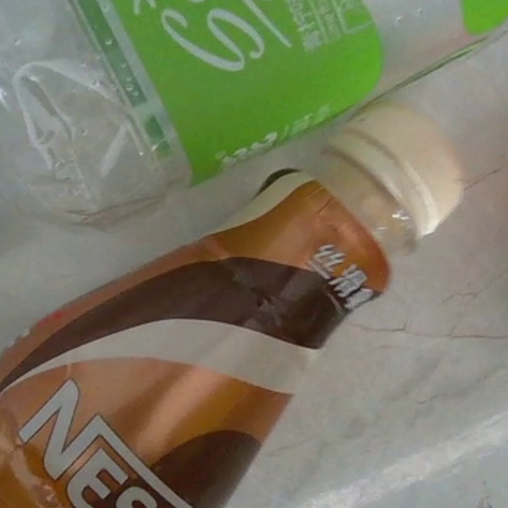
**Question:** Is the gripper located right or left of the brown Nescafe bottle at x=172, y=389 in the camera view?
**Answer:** Right.

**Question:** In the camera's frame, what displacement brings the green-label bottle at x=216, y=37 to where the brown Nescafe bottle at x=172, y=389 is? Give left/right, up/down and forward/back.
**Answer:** Left 0.8 cm / down 6.1 cm / forward 0.7 cm.

